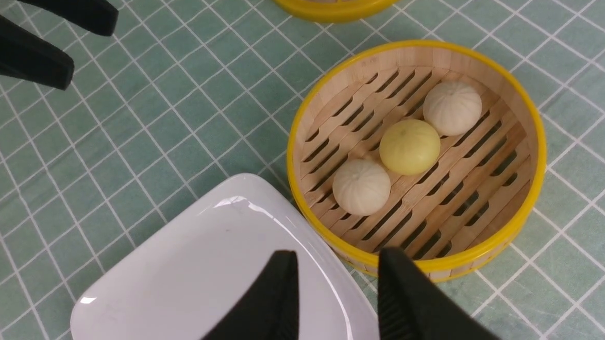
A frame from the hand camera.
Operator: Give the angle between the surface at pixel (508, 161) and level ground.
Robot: 6°
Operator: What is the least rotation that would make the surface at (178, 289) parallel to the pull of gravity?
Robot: 89°
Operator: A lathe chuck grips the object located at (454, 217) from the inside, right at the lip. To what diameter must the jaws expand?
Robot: 21 cm
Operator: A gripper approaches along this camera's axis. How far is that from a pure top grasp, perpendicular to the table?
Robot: 27°
